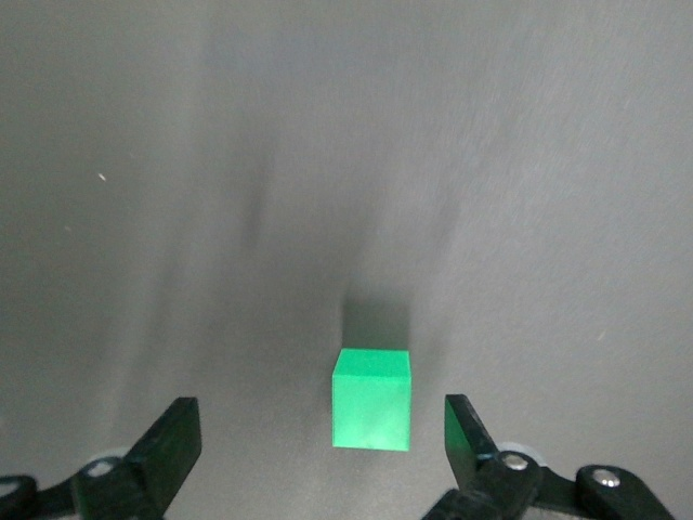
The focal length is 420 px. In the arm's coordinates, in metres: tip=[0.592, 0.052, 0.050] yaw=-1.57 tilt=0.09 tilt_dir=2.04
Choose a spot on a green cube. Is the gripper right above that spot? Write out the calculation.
Green cube: at (373, 398)
Where the gripper would land: (330, 400)
Offset right in the picture ≈ 0.019 m
Offset up in the picture ≈ 0.001 m
Picture right, in the arm's axes = (cos(yaw), sin(yaw)) = (cos(-1.57), sin(-1.57)) = (0.001, -1.000)
Picture up, in the arm's axes = (-sin(yaw), cos(yaw)) = (1.000, 0.001)
Move = offset right × picture right + offset up × picture up = 0.019 × (0.001, -1.000) + 0.001 × (1.000, 0.001) = (0.001, -0.019) m
Goal = tip + move = (0.592, 0.052) + (0.001, -0.019) = (0.593, 0.033) m
Distance to move = √(0.001² + (-0.019)²) = 0.019 m
Lined up (within 0.02 m)? 0.019 < 0.02, so yes
